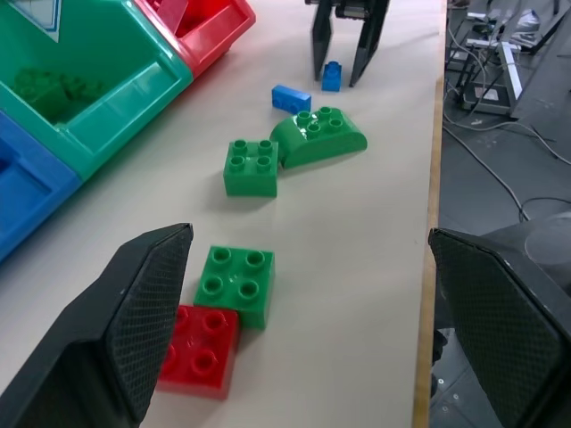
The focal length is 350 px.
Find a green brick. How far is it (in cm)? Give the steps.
Location: (236, 280)
Opposite edges: (200, 280), (271, 292)
Size in pixels = sqrt((271 - 200)^2 + (292 - 280)^2) = 72 px
True size: about 3.2 cm
Distance = focal length * true size / size in pixels = 350 * 3.2 / 72 = 15.6 cm
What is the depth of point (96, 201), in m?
0.225
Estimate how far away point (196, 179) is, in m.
0.237
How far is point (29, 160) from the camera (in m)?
0.177
